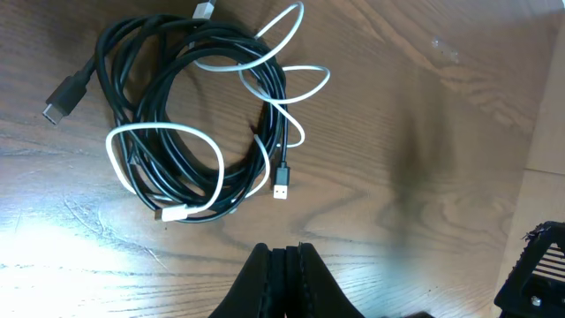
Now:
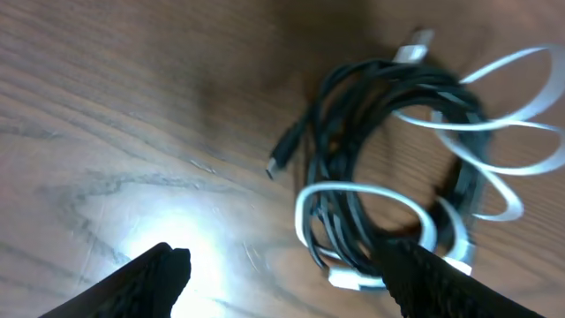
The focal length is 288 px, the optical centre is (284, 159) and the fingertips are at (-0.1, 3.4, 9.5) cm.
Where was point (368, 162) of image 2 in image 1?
[184, 111]
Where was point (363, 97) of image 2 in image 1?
[160, 49]
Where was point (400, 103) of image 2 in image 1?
[194, 54]
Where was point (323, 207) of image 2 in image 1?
[139, 152]
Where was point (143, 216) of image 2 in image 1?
out of view
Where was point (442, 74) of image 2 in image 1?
[230, 27]
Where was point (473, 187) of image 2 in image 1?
[279, 122]
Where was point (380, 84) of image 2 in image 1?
[172, 36]
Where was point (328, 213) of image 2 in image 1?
[145, 157]
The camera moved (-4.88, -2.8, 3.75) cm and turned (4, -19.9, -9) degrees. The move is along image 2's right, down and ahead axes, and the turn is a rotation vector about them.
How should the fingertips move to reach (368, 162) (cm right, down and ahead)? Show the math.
In image 1: (184, 111)
Lens distortion: small
Without the rotation = (184, 111) rotated by (-4, 19.9, 9) degrees = (294, 127)
Parallax in x = 294 - 368 = -74 px
Pixels from centre = 294 - 284 = 10 px
Depth = (focal length * move right - pixels from centre * move ahead) / parallax = (288 * (-4.88) - 10 * 3.75) / (-74) = (-1405.44 - 37.5) / (-74) = -1442.94 / (-74) = 19.5 cm
Right of the camera = (x - centre x) * depth / focal length = (368 - 284) * 19.5 / 288 = 5.7 cm
Down from the camera = (y - centre y) * depth / focal length = (162 - 159) * 19.5 / 288 = 0.2 cm
From the fingertips = (right, down, depth) - fingertips = (5.7, 0.2, 19.5) - (-0.1, 3.4, 9.5) = (5.8, -3.2, 10.0) cm
Between the fingers? no
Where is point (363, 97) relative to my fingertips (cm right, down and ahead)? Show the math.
In image 1: (160, 49)
Lens distortion: small
Without the rotation = (160, 49) rotated by (-4, 19.9, 9) degrees = (283, 70)
Parallax in x = 283 - 363 = -80 px
Pixels from centre = 283 - 284 = -1 px
Depth = (focal length * move right - pixels from centre * move ahead) / parallax = (288 * (-4.88) - (-1) * 3.75) / (-80) = (-1405.44 - (-3.75)) / (-80) = -1401.69 / (-80) = 17.5 cm
Right of the camera = (x - centre x) * depth / focal length = (363 - 284) * 17.5 / 288 = 4.8 cm
Down from the camera = (y - centre y) * depth / focal length = (97 - 159) * 17.5 / 288 = -3.8 cm
From the fingertips = (right, down, depth) - fingertips = (4.8, -3.8, 17.5) - (-0.1, 3.4, 9.5) = (4.9, -7.2, 8.0) cm
Between the fingers? no
